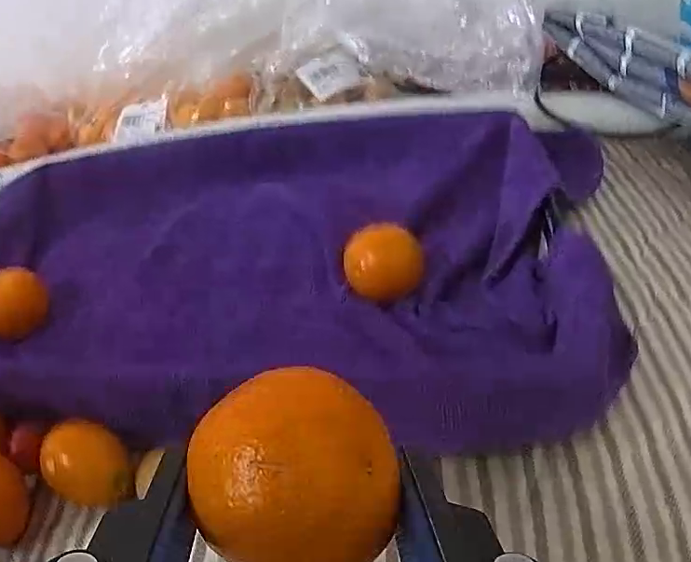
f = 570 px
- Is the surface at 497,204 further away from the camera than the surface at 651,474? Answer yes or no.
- Yes
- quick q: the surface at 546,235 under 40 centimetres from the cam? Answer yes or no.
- Yes
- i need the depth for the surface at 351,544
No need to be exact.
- 9 centimetres
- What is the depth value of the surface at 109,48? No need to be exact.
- 46 centimetres
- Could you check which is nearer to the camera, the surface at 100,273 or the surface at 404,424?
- The surface at 404,424
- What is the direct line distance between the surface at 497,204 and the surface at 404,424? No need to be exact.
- 15 centimetres
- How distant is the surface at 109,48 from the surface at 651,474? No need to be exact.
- 51 centimetres
